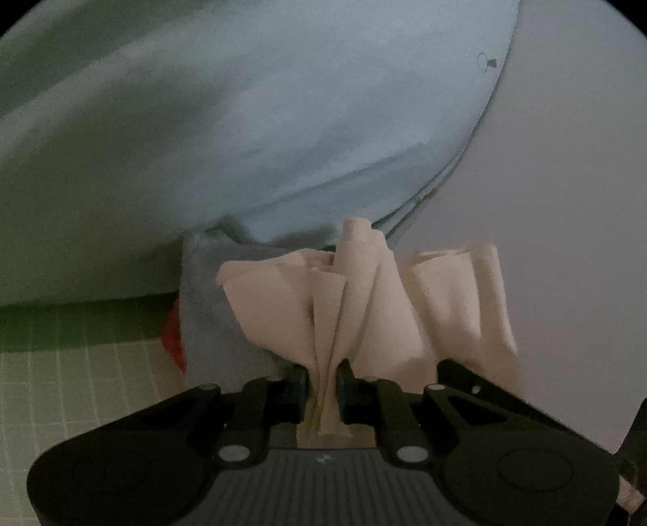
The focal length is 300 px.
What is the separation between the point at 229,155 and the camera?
21.3 centimetres

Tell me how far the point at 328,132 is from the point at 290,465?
0.256m

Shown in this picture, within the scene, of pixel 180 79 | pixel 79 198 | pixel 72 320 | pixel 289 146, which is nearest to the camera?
pixel 180 79

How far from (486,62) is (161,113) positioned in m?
0.358

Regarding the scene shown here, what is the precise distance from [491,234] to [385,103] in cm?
19.8

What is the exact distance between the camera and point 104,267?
0.801 feet

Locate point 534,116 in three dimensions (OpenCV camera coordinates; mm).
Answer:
(264, -221, 258)

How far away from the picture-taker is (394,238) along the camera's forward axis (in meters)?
0.409

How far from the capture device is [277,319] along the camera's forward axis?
0.149 metres

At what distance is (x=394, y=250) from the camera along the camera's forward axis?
414 mm

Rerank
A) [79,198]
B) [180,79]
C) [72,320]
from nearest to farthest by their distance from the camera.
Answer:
[180,79] < [79,198] < [72,320]

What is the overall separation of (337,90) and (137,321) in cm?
34.5

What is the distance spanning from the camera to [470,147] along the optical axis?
0.326m

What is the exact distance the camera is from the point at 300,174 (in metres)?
0.269

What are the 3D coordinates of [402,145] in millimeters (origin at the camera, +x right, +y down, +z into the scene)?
(85, -159, 290)

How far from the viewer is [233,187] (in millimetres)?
243

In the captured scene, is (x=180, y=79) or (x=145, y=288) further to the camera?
(x=145, y=288)

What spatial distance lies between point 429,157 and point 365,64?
155mm

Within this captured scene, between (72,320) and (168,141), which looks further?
(72,320)

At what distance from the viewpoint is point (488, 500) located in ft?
0.134

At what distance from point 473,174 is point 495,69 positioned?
157 millimetres

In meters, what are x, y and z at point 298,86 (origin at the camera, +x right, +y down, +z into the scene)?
(-0.019, -0.157, 0.190)
